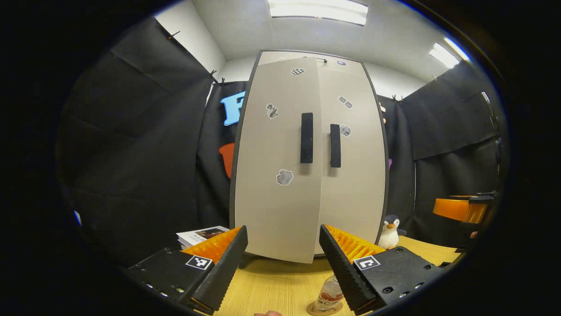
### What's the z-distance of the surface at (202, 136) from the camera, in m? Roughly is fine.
0.96 metres.

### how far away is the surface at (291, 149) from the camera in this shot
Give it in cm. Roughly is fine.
37 centimetres.

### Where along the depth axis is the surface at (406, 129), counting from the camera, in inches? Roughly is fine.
35 inches.

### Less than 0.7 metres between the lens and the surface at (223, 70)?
No.

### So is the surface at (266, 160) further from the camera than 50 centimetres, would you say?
No.

